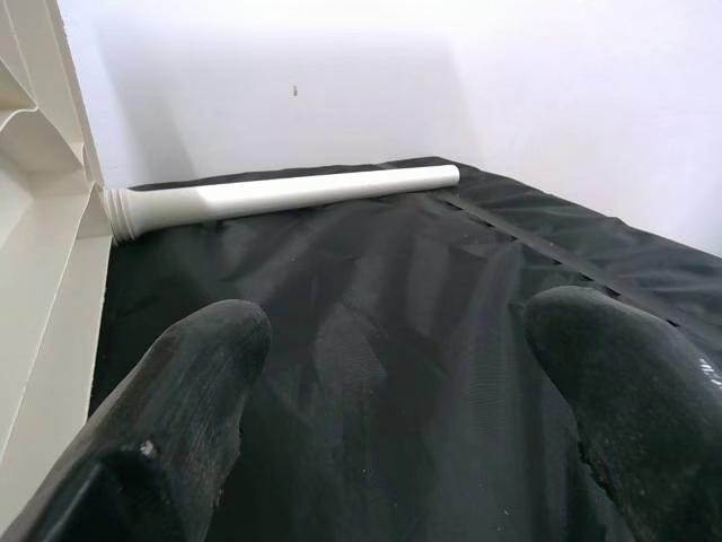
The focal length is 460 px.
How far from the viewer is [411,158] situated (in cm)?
71.0

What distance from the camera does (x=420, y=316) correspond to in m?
0.27

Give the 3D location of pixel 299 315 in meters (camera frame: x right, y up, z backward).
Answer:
(-0.036, -0.032, -0.271)

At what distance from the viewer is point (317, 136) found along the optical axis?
65.3 centimetres

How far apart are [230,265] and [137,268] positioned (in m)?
0.07

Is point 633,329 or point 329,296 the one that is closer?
point 633,329

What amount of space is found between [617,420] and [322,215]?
396mm

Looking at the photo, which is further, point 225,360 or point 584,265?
point 584,265

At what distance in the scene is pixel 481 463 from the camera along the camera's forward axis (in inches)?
6.63

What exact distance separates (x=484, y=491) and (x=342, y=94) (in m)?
0.58

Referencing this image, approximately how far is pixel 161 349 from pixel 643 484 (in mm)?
75

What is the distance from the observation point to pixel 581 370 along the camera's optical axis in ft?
0.26

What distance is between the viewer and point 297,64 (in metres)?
0.61

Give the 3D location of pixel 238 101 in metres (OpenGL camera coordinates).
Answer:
(-0.160, 0.210, -0.601)

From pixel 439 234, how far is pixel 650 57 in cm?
68.0

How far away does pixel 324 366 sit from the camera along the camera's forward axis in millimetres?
226

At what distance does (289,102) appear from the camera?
0.62 meters

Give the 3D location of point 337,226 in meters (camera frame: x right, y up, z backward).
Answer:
(-0.020, 0.031, -0.416)

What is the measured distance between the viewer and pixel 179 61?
0.56m

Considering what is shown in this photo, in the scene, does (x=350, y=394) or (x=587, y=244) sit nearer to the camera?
(x=350, y=394)

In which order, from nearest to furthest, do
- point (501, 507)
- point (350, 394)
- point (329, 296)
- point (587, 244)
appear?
point (501, 507), point (350, 394), point (329, 296), point (587, 244)

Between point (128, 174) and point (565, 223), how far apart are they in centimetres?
52.0

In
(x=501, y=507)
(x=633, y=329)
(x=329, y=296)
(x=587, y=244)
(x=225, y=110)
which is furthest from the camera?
(x=225, y=110)
